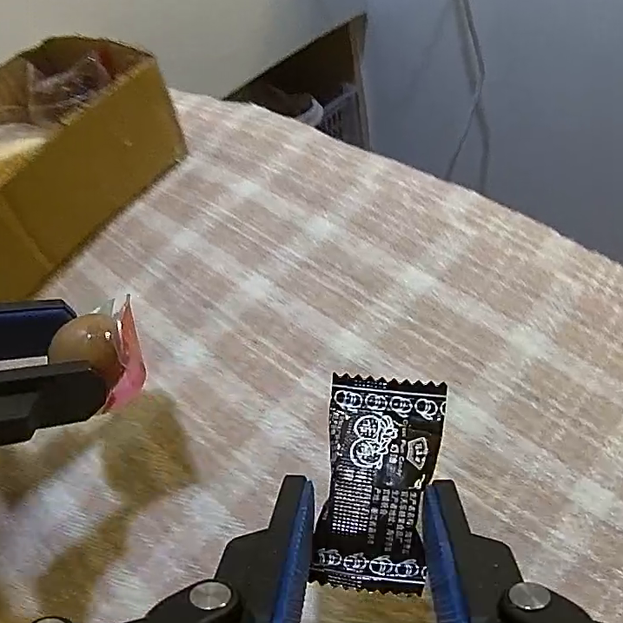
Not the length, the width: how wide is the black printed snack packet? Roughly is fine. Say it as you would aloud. Twenty-one millimetres
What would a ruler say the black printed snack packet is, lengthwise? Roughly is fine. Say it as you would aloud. Fifty millimetres
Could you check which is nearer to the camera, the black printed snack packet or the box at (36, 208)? The black printed snack packet
